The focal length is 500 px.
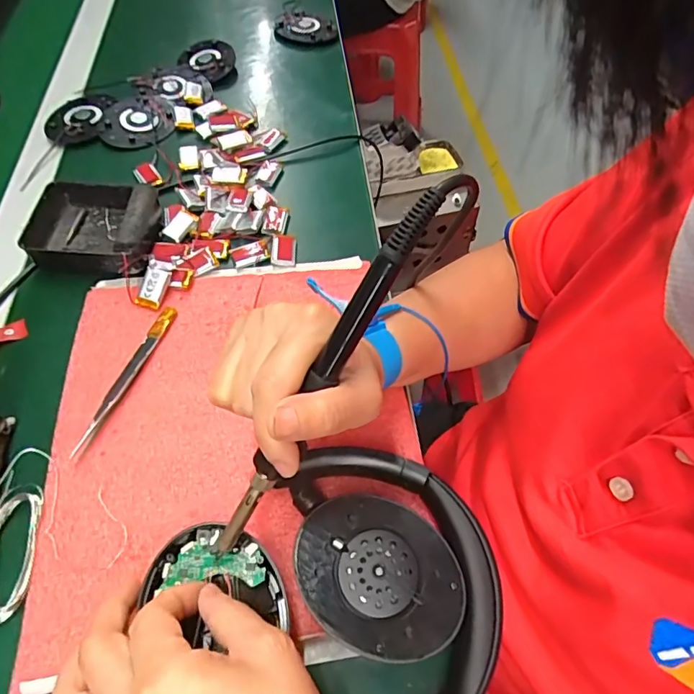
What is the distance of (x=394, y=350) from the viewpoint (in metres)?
0.305

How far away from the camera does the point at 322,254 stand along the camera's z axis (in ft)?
1.412

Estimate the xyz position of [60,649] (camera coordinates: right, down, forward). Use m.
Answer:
(-0.149, 0.158, 0.262)

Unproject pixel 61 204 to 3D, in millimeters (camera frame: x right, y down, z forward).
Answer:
(-253, -126, 447)

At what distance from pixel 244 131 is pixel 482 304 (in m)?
0.318

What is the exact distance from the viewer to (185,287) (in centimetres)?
39.5

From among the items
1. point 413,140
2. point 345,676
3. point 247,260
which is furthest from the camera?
point 413,140

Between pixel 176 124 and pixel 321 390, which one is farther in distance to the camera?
pixel 176 124

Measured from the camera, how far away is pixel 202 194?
460 millimetres

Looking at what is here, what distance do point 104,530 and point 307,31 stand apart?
0.649 meters

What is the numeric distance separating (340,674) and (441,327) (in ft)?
0.695

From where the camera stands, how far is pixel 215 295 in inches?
15.56

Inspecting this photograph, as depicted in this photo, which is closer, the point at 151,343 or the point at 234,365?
the point at 234,365

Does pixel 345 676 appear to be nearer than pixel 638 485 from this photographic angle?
No

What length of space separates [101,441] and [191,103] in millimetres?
393

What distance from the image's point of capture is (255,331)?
245 mm

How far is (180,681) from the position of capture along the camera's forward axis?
189mm

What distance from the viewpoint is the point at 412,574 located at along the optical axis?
0.258 meters

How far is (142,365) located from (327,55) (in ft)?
1.602

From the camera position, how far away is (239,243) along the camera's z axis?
0.434 metres

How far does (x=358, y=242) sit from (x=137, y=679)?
0.340m

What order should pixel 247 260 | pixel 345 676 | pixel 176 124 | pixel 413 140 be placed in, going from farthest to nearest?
pixel 413 140, pixel 176 124, pixel 247 260, pixel 345 676

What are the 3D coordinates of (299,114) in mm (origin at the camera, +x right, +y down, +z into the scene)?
(-53, -256, 554)
